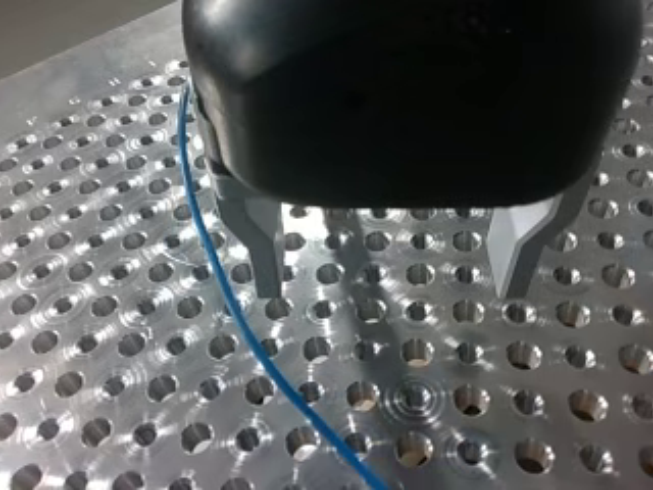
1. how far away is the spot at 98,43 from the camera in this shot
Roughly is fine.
Approximately 32 centimetres.
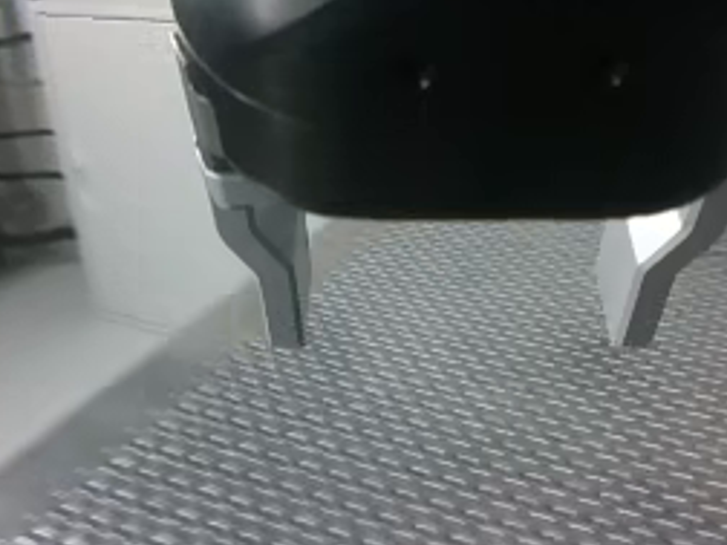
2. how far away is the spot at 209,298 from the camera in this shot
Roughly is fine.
Approximately 184 centimetres.
